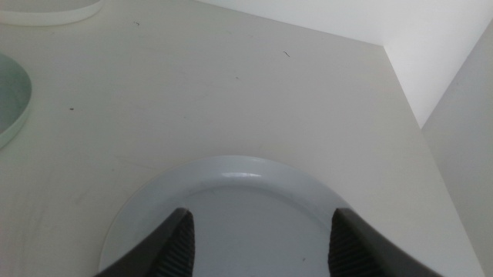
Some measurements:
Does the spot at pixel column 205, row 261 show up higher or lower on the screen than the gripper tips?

Lower.

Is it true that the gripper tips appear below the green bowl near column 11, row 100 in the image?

Yes.

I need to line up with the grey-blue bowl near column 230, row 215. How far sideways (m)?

Left: 0.02m.

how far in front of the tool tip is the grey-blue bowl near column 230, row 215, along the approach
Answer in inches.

5in.

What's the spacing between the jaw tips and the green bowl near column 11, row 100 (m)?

0.31m.

